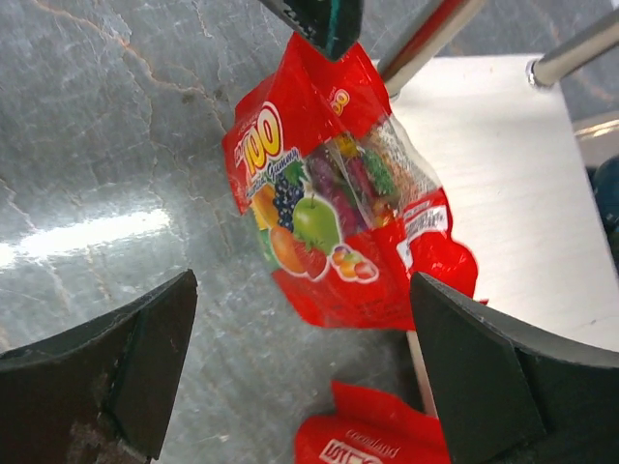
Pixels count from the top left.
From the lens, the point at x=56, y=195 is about 26.4 centimetres away.
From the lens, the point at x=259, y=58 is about 32.5 centimetres away.
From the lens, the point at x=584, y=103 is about 43.2 centimetres away.
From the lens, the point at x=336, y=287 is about 22.8 centimetres away.
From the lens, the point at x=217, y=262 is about 28.8 centimetres away.
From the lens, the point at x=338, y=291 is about 22.8 centimetres away.
